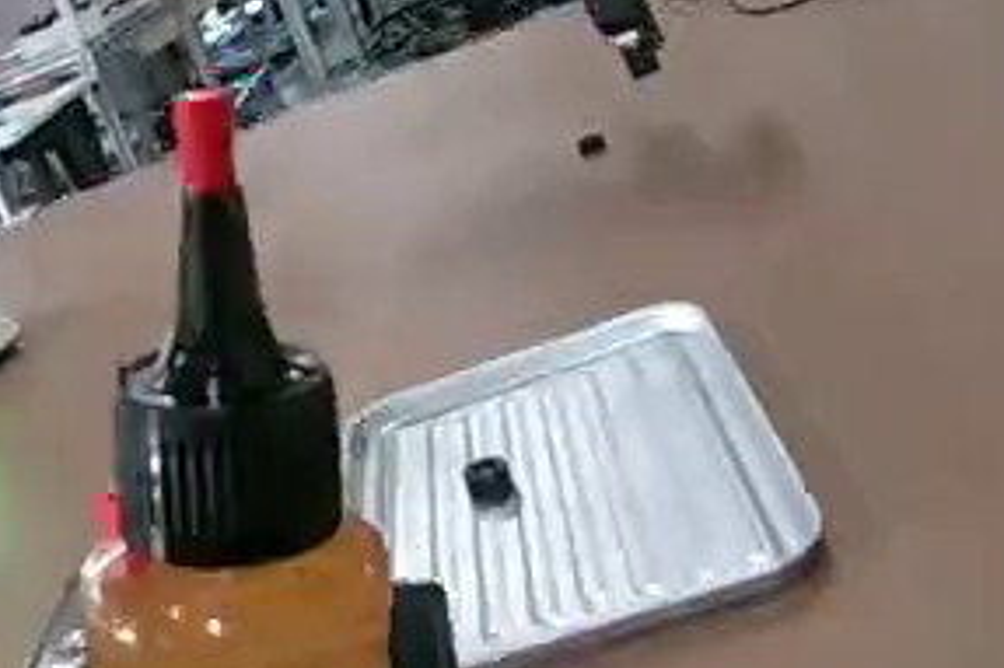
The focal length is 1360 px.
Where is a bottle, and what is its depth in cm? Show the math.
Position in the image: (236, 610)
Edge pixels: (113, 545), (383, 545)
Span in pixels = 383 - 113 = 270 px
Actual span ≈ 2.6 cm
Depth = focal length · actual span / span in pixels = 1360 · 2.6 / 270 = 13.1 cm
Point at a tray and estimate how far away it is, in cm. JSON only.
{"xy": [662, 505], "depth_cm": 55.2}
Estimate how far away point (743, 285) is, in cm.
73.1
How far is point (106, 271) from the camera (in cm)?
133.0
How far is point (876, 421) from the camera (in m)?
0.558
